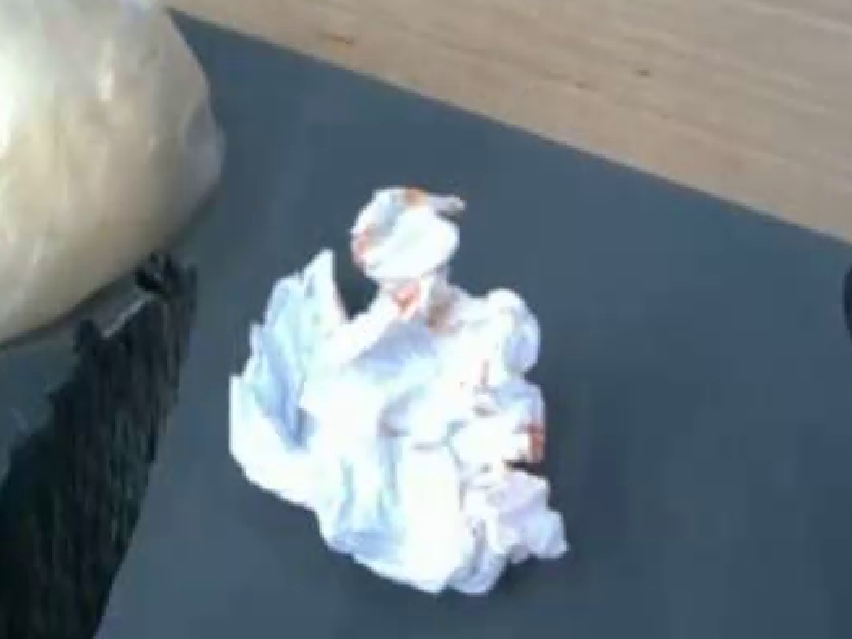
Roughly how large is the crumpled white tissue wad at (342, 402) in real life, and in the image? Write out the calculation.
True size ≈ 6.7 cm
Edges: (228, 417), (531, 378)
Size in pixels = √((531 - 228)² + (417 - 378)²) = 305 px
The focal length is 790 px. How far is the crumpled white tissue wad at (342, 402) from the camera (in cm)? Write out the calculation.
Depth = focal length · true size / size in pixels = 790 · 6.7 / 305 = 17.4 cm
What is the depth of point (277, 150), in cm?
23.3
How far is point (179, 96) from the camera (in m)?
0.192
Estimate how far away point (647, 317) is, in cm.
22.6
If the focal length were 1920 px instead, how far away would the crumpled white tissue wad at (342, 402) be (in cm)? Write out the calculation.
Depth = focal length · true size / size in pixels = 1920 · 6.7 / 305 = 42.2 cm
